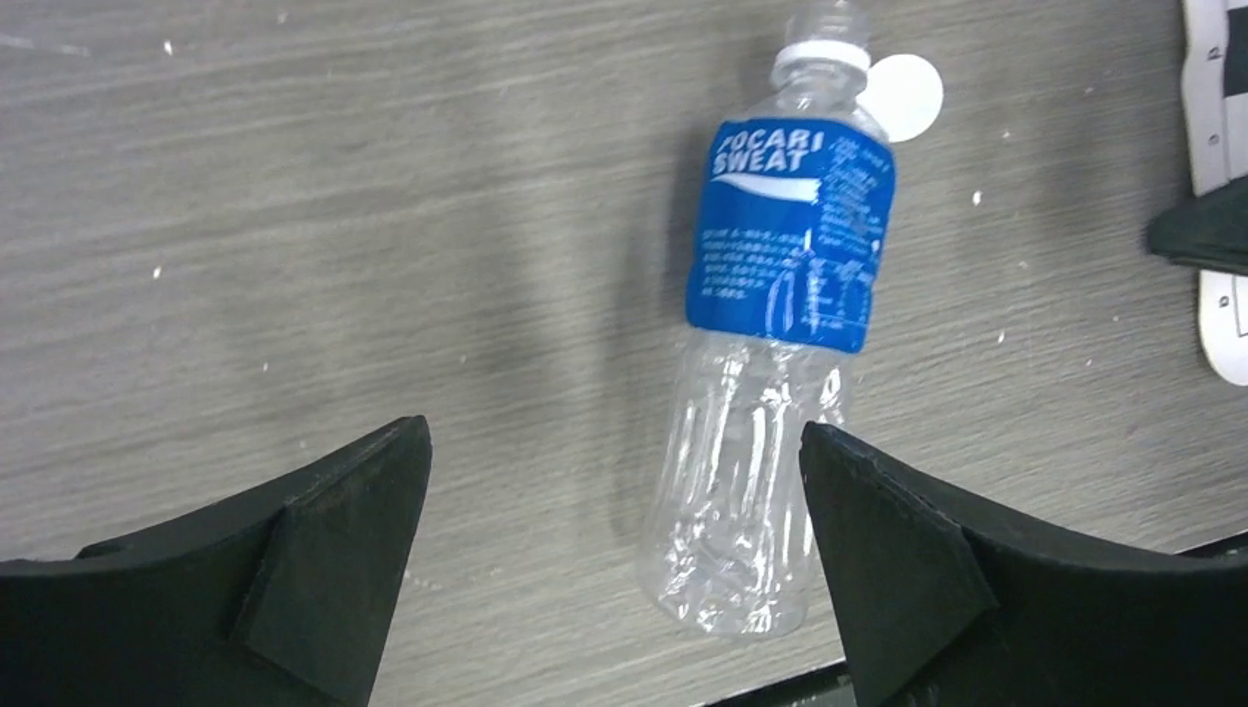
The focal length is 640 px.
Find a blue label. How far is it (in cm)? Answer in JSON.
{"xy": [799, 187], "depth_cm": 18.8}
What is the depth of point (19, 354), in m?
0.21
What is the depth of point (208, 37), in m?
0.21
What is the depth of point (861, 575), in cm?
11.1
